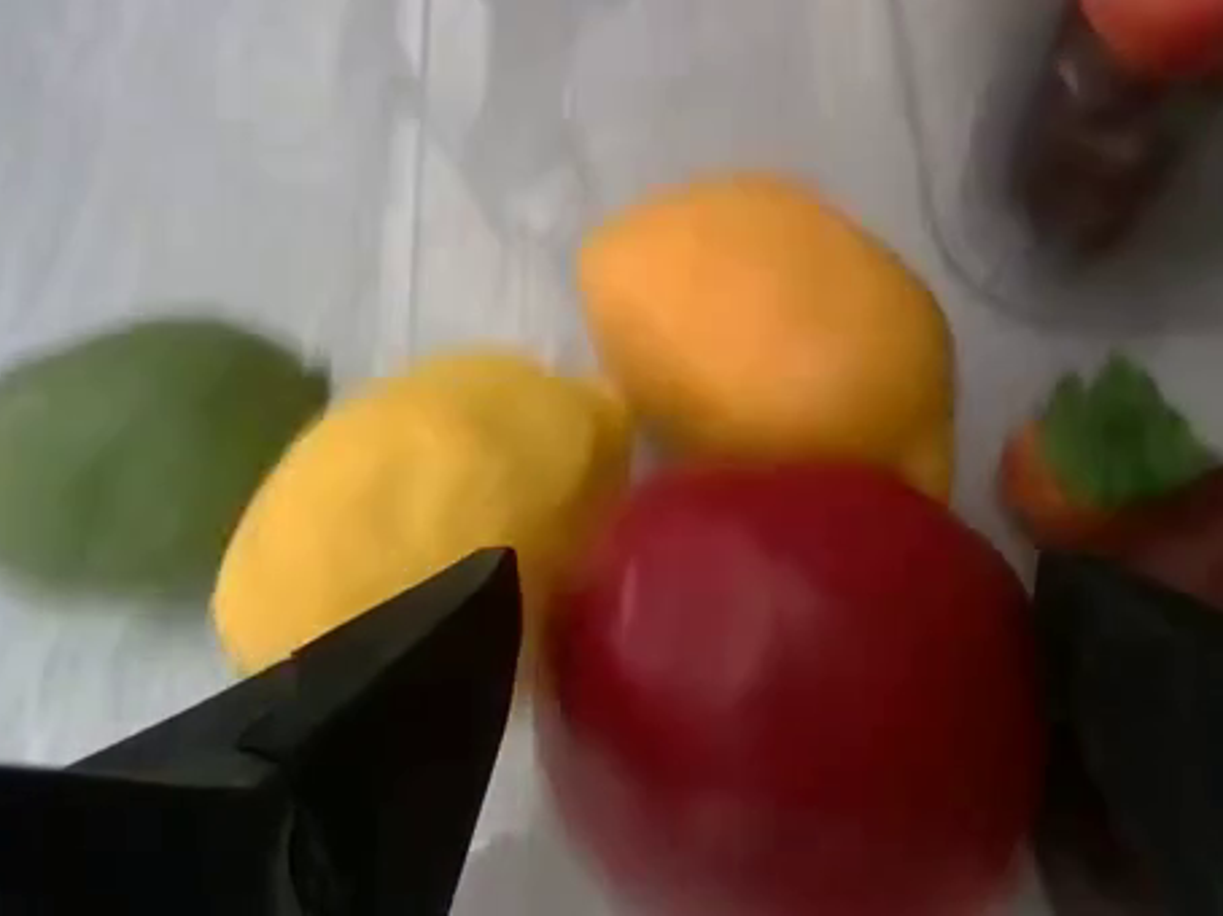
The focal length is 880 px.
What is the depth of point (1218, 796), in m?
0.074
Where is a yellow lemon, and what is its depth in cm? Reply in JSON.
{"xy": [470, 459], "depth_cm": 11.9}
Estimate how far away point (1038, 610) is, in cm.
10.6
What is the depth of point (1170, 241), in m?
0.174
